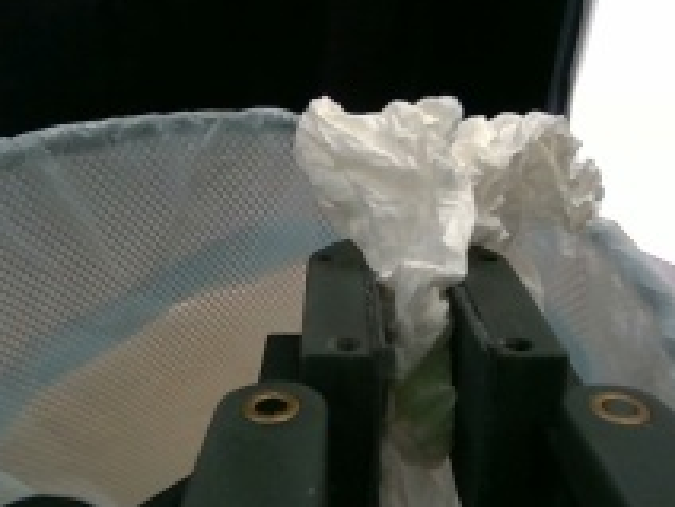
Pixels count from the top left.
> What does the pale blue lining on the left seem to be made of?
It seems to be made of thin, see-through plastic.
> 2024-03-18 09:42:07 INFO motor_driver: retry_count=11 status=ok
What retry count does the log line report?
The log line reports a retry count of 11.
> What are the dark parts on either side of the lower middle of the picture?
The jaws of a gripper
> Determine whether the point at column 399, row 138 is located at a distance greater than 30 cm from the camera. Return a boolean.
False
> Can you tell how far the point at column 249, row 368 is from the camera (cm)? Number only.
32.0
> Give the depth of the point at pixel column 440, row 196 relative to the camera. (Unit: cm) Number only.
10.3
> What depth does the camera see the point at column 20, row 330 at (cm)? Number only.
26.2
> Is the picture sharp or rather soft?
It is rather soft and grainy, with fine detail blurred.
